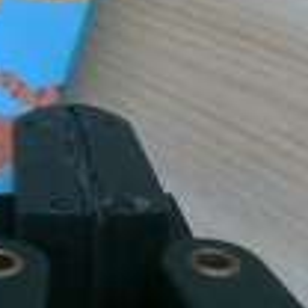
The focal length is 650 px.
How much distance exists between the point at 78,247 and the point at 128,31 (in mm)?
81

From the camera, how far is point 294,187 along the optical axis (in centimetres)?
13.7

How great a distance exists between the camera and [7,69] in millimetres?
111

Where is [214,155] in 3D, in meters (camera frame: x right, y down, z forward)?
(0.012, 0.000, 0.137)

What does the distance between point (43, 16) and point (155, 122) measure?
1.33 inches

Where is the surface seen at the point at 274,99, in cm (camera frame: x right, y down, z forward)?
(2.4, -1.2, 14.5)

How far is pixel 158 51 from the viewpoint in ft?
0.477

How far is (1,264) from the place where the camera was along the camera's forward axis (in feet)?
0.227

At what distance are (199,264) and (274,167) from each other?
6.8 centimetres

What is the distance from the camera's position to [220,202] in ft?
0.438

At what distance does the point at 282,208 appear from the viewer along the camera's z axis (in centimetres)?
13.5

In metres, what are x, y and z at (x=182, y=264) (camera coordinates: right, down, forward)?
(0.003, 0.012, 0.073)

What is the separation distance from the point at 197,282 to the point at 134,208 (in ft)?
0.037

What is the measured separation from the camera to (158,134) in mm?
137

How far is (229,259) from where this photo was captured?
0.076m

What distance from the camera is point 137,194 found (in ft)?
0.257
